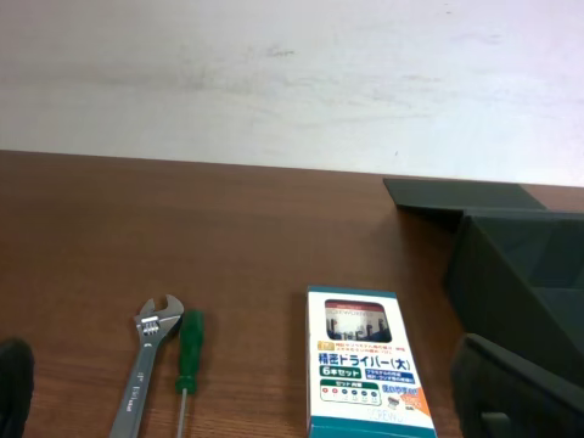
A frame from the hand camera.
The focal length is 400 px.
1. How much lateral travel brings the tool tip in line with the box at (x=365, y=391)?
My estimate is 7.3 cm right.
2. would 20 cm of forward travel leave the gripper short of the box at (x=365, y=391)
No
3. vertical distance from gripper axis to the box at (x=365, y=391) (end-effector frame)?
Looks like 14.1 cm down.
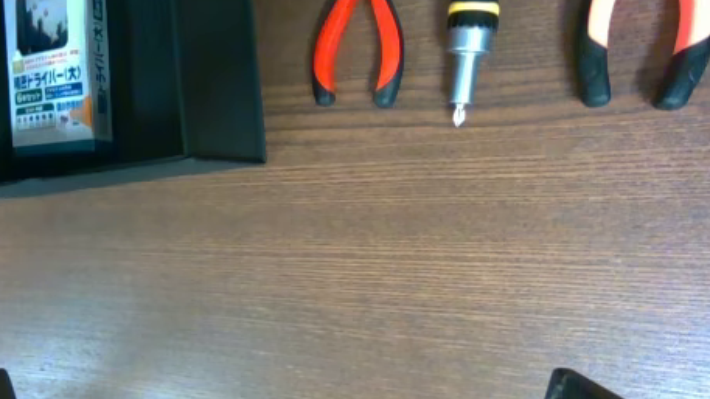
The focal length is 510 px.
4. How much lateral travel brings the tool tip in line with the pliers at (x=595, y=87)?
My estimate is 14.4 cm right.
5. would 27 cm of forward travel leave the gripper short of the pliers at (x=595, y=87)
No
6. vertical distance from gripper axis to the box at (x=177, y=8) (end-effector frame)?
Looks like 5.9 cm up.
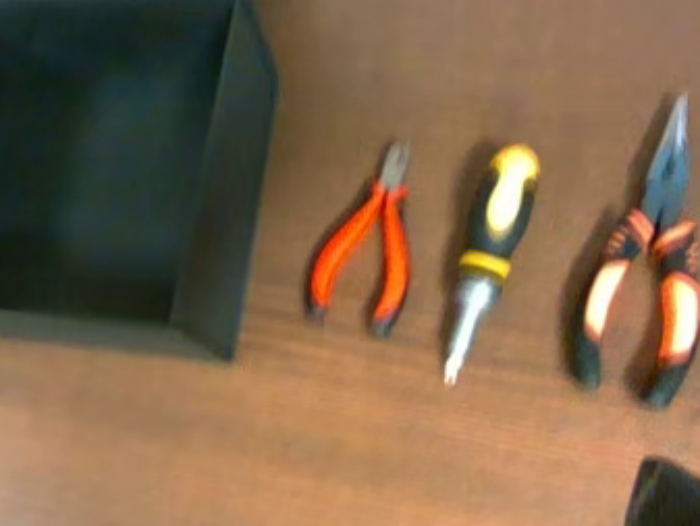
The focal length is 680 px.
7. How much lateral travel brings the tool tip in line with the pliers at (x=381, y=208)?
My estimate is 5.2 cm right.
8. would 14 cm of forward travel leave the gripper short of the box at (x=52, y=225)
Yes
